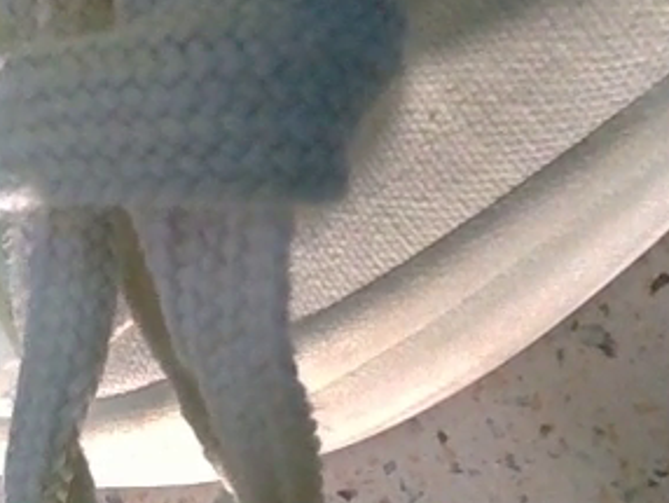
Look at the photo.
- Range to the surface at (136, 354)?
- It's 11.9 centimeters away.
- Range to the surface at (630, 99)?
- It's 9.7 centimeters away.
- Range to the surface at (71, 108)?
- It's 7.0 centimeters away.
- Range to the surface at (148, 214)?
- It's 7.2 centimeters away.
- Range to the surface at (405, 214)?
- It's 10.3 centimeters away.
